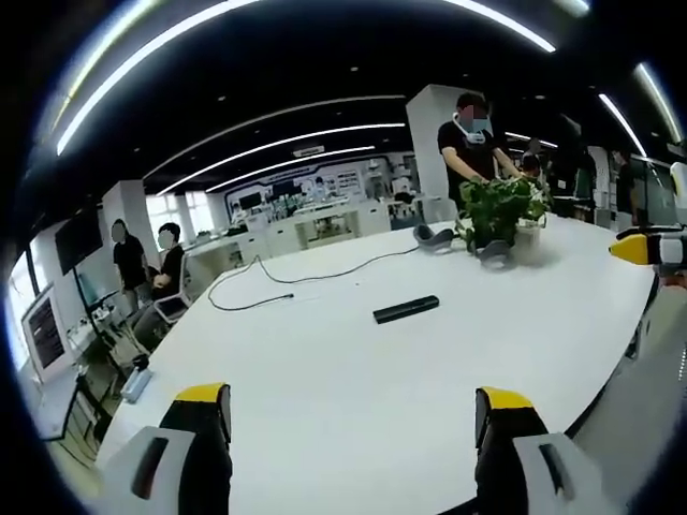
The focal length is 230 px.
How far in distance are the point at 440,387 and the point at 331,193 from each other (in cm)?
497.6

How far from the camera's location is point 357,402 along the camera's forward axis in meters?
0.29

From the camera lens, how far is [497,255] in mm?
575

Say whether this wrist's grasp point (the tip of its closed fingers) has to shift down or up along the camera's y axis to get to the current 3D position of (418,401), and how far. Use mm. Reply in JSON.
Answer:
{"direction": "down", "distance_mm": 123}

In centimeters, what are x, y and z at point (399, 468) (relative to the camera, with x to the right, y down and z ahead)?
(5.1, 21.7, 18.4)

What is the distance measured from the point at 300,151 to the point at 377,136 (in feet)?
6.23

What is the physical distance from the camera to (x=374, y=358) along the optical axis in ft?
1.22

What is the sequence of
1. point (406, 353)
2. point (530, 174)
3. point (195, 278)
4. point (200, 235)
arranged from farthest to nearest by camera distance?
point (200, 235)
point (195, 278)
point (530, 174)
point (406, 353)

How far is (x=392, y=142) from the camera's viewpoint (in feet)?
15.96

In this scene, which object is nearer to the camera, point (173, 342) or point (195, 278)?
point (173, 342)

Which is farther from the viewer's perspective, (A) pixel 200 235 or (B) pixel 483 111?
(A) pixel 200 235

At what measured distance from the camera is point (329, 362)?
1.256ft

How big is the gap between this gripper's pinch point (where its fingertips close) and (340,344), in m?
0.31

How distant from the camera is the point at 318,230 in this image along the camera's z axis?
3739 mm

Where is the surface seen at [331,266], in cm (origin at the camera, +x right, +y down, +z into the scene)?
(-8.9, -3.6, 85.4)

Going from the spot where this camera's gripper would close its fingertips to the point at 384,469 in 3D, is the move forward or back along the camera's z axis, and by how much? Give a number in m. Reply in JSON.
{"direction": "forward", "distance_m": 0.062}

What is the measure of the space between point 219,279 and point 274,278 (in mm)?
422

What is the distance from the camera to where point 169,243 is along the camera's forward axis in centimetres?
165.0

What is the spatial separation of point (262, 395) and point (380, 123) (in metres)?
5.15

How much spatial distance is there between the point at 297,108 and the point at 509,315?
388.9cm

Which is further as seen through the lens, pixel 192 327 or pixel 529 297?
pixel 192 327

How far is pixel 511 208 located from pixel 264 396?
0.80 metres

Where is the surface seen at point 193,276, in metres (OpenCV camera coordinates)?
(-2.097, 0.002, 2.418)

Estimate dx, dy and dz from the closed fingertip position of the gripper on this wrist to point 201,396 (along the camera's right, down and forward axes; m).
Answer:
(-0.067, 0.004, -0.050)

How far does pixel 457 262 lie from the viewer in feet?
2.22

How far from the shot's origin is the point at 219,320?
1.980 feet

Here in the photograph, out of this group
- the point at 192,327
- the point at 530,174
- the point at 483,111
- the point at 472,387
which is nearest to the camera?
the point at 472,387
